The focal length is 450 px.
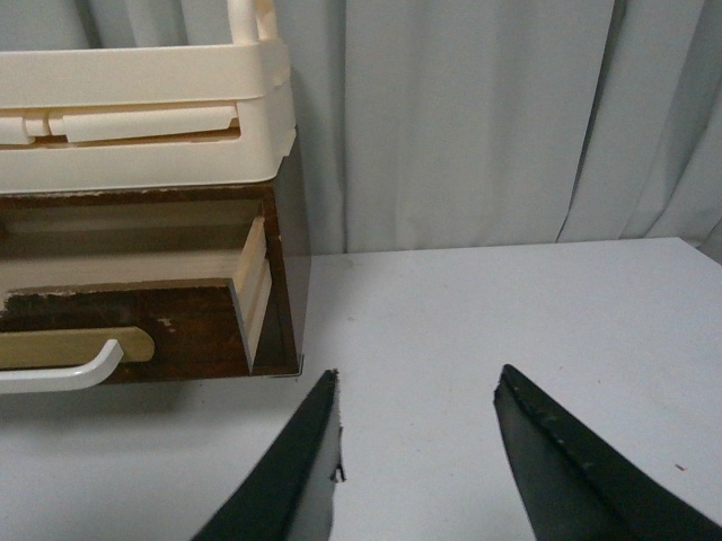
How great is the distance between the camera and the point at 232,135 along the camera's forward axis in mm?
362

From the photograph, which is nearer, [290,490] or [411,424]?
[290,490]

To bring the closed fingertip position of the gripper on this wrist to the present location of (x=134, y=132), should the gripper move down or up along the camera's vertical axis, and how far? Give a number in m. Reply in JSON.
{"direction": "up", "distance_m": 0.134}

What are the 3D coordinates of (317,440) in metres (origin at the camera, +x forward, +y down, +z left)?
(0.077, 0.028, 0.008)

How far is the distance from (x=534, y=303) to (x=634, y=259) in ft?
0.715

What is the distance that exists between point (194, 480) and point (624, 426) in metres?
0.398

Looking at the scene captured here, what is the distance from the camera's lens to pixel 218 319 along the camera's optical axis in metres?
0.287

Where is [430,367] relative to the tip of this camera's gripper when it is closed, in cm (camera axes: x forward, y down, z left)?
(40.0, 8.0, -6.9)

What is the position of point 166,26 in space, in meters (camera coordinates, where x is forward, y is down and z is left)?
(0.533, -0.299, 0.234)

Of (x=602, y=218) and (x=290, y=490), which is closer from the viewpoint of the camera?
(x=290, y=490)

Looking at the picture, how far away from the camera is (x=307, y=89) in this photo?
578mm

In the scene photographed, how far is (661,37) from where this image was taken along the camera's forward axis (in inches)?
21.27

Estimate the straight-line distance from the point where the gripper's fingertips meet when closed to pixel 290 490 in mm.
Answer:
40

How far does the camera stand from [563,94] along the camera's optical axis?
578mm

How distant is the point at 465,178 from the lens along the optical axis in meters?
0.653

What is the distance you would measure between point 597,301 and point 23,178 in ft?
2.111

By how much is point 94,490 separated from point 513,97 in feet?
2.066

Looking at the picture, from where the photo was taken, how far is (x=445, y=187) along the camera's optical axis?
0.661 m

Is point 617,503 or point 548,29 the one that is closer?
point 617,503

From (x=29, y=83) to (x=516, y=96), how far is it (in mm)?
521

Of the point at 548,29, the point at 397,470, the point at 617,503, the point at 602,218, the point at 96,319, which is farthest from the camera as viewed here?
the point at 602,218

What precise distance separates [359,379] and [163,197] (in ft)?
0.874

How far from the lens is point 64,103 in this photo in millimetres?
332

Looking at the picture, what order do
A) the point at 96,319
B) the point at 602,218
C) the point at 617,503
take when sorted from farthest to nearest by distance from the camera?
1. the point at 602,218
2. the point at 96,319
3. the point at 617,503

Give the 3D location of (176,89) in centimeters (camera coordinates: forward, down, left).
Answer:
(33.3, -13.9, 13.8)

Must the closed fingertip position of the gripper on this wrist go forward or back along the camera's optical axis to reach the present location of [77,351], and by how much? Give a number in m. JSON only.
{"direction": "forward", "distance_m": 0.184}

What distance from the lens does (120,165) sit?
35.7cm
